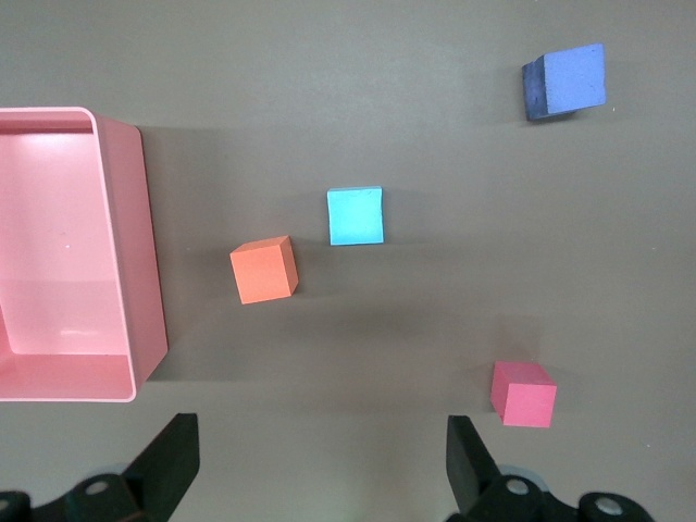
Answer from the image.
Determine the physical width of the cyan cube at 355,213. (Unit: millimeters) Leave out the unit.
59
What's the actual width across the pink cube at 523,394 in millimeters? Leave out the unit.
74
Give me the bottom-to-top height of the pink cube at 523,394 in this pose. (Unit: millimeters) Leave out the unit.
57
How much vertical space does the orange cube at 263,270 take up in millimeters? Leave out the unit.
61
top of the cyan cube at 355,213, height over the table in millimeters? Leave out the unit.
64
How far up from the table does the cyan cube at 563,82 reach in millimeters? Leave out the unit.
60
